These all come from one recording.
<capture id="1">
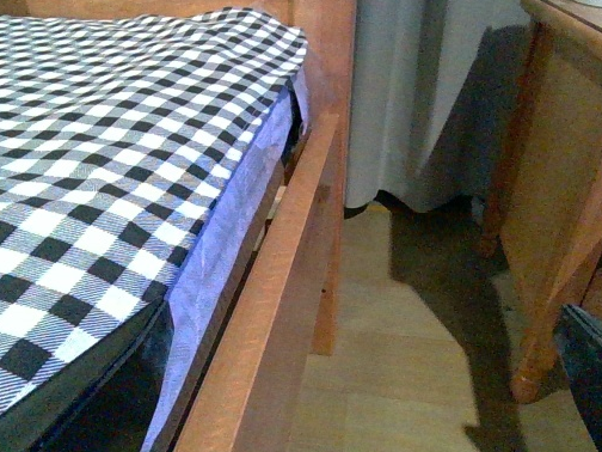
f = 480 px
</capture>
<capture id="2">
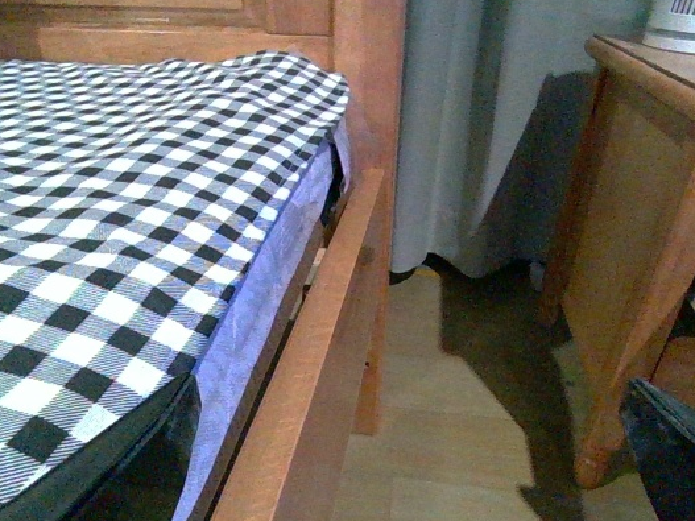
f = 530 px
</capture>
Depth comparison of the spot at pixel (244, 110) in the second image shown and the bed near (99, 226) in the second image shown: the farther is the spot at pixel (244, 110) in the second image shown.
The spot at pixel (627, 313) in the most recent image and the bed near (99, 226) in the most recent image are forty-nine centimetres apart.
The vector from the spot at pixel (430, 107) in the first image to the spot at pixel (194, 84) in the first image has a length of sixty-seven centimetres.
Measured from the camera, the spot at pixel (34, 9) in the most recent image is fifty-two centimetres away.
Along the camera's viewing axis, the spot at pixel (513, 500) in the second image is sixty-three centimetres out.
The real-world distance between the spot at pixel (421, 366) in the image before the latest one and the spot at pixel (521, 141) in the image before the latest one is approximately thirty-eight centimetres.
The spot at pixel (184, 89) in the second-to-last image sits twenty-eight centimetres from the camera.
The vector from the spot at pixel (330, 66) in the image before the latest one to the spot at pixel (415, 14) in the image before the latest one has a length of forty-six centimetres.
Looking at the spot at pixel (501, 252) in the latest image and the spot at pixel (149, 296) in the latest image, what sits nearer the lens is the spot at pixel (149, 296) in the latest image.
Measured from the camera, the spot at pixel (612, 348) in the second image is fifty-four centimetres away.
